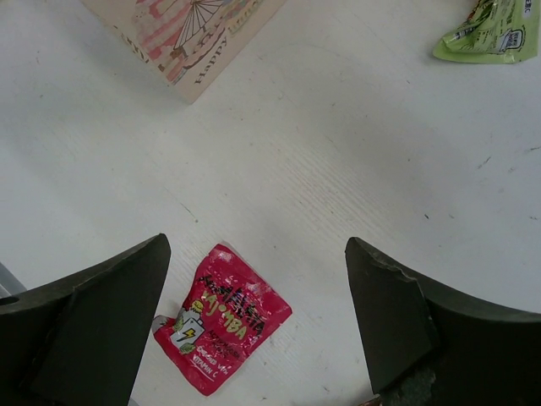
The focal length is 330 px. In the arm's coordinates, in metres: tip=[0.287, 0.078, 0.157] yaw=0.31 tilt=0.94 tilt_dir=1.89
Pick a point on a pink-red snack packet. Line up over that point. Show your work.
Pink-red snack packet: pixel (232, 310)
Spot straight below the gripper: (266, 236)
Offset right in the picture ≈ -0.030 m
Offset up in the picture ≈ -0.065 m
Picture right, in the arm's axes = (cos(yaw), sin(yaw)) = (cos(0.31), sin(0.31)) = (0.952, 0.305)
Picture up, in the arm's axes = (-sin(yaw), cos(yaw)) = (-0.305, 0.952)
Move = offset right · picture right + offset up · picture up = -0.030 · (0.952, 0.305) + (-0.065) · (-0.305, 0.952) = (-0.009, -0.071) m
Goal = tip + move = (0.287, 0.078) + (-0.009, -0.071) = (0.278, 0.007) m
Length of the move = √((-0.009)² + (-0.071)²) = 0.072 m
Lined up already (within 0.02 m)? 0.072 ≥ 0.02, so no
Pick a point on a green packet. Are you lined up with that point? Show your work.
Green packet: pixel (499, 33)
Spot straight below the gripper: (266, 236)
Offset right in the picture ≈ 0.189 m
Offset up in the picture ≈ 0.167 m
Picture right, in the arm's axes = (cos(yaw), sin(yaw)) = (cos(0.31), sin(0.31)) = (0.952, 0.305)
Picture up, in the arm's axes = (-sin(yaw), cos(yaw)) = (-0.305, 0.952)
Move = offset right · picture right + offset up · picture up = 0.189 · (0.952, 0.305) + 0.167 · (-0.305, 0.952) = (0.129, 0.217) m
Goal = tip + move = (0.287, 0.078) + (0.129, 0.217) = (0.416, 0.295) m
Length of the move = √(0.129² + 0.217²) = 0.252 m
Lined up (within 0.02 m)? 0.252 ≥ 0.02, so no
